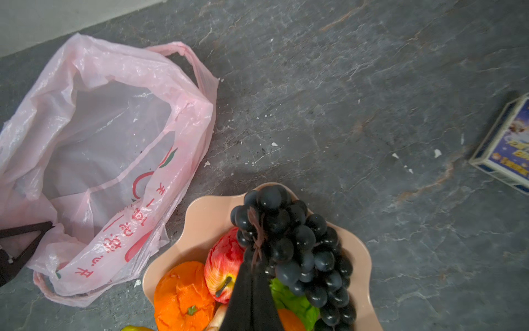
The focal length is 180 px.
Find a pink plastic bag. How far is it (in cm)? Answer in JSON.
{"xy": [105, 137], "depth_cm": 35.4}
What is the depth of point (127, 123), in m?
0.347
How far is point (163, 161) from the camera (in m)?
0.227
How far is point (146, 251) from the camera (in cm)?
24.0
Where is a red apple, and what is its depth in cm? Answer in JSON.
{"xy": [226, 252], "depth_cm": 18.9}
